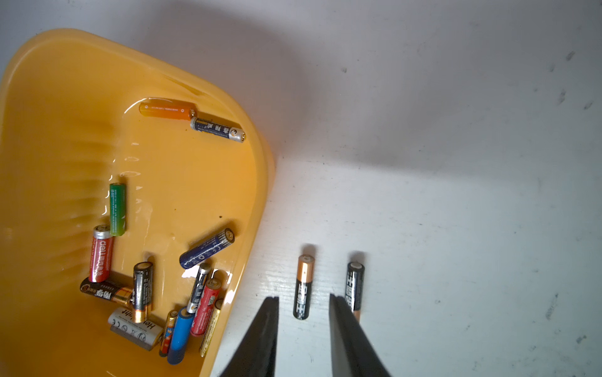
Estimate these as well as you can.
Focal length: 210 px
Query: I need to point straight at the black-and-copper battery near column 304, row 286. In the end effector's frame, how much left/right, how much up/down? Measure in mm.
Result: 2 to the right, 54 down
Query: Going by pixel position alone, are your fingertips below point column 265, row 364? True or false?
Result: false
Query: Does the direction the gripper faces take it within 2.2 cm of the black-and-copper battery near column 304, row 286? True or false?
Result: false
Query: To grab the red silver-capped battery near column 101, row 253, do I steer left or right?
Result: left
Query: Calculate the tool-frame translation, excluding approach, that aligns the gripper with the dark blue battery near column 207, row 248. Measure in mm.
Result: 78 to the left, 31 down
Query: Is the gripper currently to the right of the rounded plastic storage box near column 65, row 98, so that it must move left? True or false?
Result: true
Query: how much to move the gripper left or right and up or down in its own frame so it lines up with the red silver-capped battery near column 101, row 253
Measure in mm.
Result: 178 to the left, 45 down
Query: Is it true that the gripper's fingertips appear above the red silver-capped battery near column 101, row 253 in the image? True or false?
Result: false
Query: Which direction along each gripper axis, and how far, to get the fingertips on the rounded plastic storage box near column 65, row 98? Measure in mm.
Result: 159 to the left, 75 up, 87 forward
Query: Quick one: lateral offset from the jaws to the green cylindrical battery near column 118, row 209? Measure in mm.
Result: 160 to the left
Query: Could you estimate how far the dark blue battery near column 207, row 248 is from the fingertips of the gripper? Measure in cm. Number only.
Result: 11.0
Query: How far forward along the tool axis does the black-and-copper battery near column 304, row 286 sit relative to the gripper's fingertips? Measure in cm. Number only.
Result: 5.6
